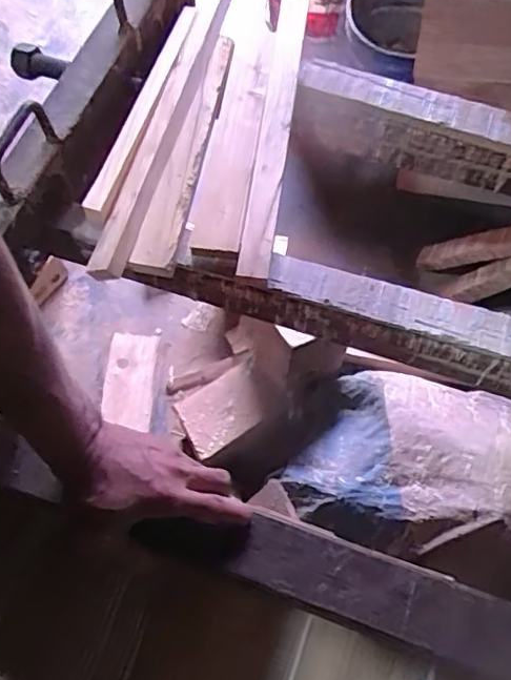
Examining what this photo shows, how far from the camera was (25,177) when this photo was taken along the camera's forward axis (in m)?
0.748

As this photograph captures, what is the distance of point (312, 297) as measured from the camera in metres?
0.747

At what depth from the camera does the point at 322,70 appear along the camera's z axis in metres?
0.916

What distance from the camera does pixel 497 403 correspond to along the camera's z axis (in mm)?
1141

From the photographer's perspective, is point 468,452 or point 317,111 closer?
point 317,111

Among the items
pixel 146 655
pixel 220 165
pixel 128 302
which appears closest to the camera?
pixel 146 655

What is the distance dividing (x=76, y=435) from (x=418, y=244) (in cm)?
134.3

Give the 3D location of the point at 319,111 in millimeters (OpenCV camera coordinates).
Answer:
(94, -338, 912)

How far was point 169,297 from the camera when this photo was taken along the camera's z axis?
1542 millimetres

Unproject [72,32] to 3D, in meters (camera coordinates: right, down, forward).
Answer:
(-0.618, -1.037, 2.073)

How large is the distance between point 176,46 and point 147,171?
0.822 feet

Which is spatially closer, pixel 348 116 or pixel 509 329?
pixel 509 329

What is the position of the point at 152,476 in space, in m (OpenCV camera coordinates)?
(-0.083, 0.111, 0.497)

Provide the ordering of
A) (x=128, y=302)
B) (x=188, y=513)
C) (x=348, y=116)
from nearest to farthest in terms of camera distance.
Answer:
(x=188, y=513) → (x=348, y=116) → (x=128, y=302)

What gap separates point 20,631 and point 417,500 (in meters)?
0.652

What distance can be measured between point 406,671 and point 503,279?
0.988 m

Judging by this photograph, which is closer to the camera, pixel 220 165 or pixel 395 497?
pixel 220 165

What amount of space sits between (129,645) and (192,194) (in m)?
0.528

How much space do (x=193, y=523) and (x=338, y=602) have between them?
13.1cm

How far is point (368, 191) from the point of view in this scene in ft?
5.508

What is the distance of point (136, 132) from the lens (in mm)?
818

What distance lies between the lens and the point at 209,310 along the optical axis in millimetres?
1536

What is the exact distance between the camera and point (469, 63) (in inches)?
54.27
